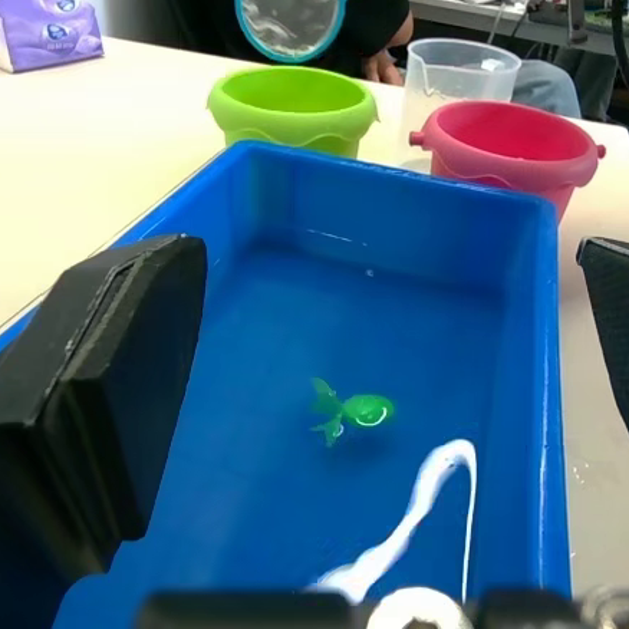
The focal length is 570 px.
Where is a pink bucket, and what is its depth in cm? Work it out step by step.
Position in the image: (562, 162)
Edge pixels: (428, 120), (589, 179)
Span in the image = sqrt((589 - 428)^2 + (179 - 120)^2) = 171 px
True span ≈ 10.9 cm
Depth = focal length * true span / span in the image = 570 * 10.9 / 171 = 36.3 cm
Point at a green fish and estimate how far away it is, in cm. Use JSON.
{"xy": [365, 409], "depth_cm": 24.0}
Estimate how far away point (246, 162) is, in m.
0.331
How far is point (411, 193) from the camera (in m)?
0.324
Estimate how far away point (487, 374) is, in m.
0.280
